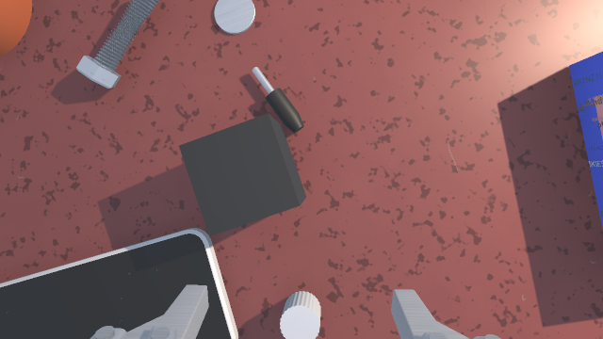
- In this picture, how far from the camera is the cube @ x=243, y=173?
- The scene depth at the cube @ x=243, y=173 is 144 mm.
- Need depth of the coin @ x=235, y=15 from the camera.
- The coin @ x=235, y=15 appears at a camera distance of 186 mm.
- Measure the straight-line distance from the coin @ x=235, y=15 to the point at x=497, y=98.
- The real-world distance between the coin @ x=235, y=15 and the point at x=497, y=98 is approximately 154 mm.
